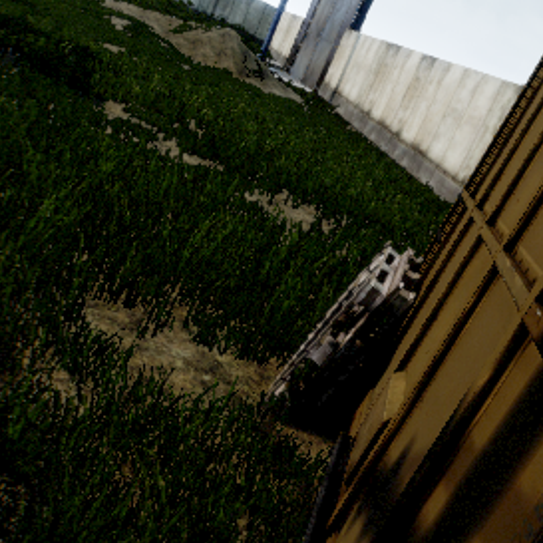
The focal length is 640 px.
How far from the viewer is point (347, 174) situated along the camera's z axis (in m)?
13.0

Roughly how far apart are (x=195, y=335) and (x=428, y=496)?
3.57m

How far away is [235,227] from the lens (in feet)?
24.5

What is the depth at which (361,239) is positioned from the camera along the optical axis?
9497 mm

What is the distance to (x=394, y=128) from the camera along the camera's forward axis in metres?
21.9

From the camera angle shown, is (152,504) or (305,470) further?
(305,470)

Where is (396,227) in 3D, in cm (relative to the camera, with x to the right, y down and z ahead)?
(232, -81, 1139)

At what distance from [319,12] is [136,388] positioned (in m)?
38.0

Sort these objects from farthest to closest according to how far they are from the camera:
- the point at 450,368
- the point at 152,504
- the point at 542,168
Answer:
1. the point at 152,504
2. the point at 542,168
3. the point at 450,368

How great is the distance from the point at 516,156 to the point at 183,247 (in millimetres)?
3499

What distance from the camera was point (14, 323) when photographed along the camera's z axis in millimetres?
4377

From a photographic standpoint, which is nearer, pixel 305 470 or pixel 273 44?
pixel 305 470

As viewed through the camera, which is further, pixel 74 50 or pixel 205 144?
pixel 74 50

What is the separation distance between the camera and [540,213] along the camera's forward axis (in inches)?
94.5

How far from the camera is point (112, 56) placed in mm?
16370

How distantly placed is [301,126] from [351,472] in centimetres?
1655

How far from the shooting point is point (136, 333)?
5.24 meters

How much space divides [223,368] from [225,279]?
121 cm

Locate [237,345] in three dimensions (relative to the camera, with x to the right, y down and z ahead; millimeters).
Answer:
(-239, 582, 5255)

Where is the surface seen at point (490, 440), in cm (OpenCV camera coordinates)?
(57, 43, 159)

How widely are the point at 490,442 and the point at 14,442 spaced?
2606 mm

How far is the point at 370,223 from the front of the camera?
11.5 meters

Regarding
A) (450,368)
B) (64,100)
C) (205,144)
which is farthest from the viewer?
(205,144)
